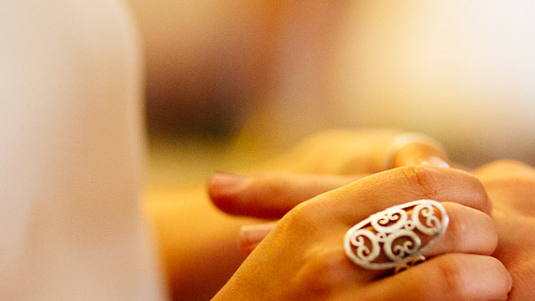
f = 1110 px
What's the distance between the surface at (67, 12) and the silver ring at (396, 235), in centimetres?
I get 20.3cm.
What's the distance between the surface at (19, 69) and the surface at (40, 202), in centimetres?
I get 5.4cm.
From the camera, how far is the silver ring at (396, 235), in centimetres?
34.9cm, roughly.
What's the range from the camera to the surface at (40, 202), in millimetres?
I'd estimate 446mm.
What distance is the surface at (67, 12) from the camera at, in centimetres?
About 47.5cm.
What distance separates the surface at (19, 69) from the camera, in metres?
Close to 0.443m.
